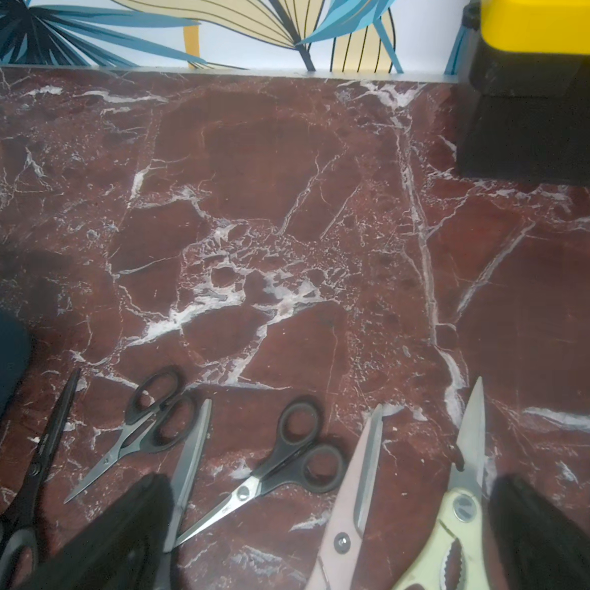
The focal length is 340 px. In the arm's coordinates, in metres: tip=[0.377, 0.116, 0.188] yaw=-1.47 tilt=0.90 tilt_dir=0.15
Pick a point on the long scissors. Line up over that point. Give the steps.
Long scissors: pixel (9, 531)
Where the gripper would land: (345, 477)
Offset right in the picture ~ -0.253 m
Offset up in the picture ~ -0.038 m
Picture right, in the arm's axes = (cos(yaw), sin(yaw)) = (cos(-1.47), sin(-1.47)) = (0.101, -0.995)
Picture up, in the arm's axes = (-sin(yaw), cos(yaw)) = (0.995, 0.101)
Move = offset right * picture right + offset up * picture up = -0.253 * (0.101, -0.995) + (-0.038) * (0.995, 0.101) = (-0.063, 0.248) m
Target = tip + move = (0.377, 0.116) + (-0.063, 0.248) = (0.314, 0.364) m
Length of the move = sqrt((-0.063)**2 + 0.248**2) = 0.256 m
Lined up to begin with (within 0.02 m)? 0.256 >= 0.02, so no
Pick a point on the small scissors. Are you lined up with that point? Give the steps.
Small scissors: pixel (150, 441)
Where the gripper would land: (345, 477)
Offset right in the picture ~ -0.153 m
Offset up in the picture ~ 0.021 m
Picture right, in the arm's axes = (cos(yaw), sin(yaw)) = (cos(-1.47), sin(-1.47)) = (0.101, -0.995)
Picture up, in the arm's axes = (-sin(yaw), cos(yaw)) = (0.995, 0.101)
Move = offset right * picture right + offset up * picture up = -0.153 * (0.101, -0.995) + 0.021 * (0.995, 0.101) = (0.005, 0.154) m
Target = tip + move = (0.377, 0.116) + (0.005, 0.154) = (0.382, 0.270) m
Length of the move = sqrt(0.005**2 + 0.154**2) = 0.154 m
Lined up (within 0.02 m)? 0.154 >= 0.02, so no
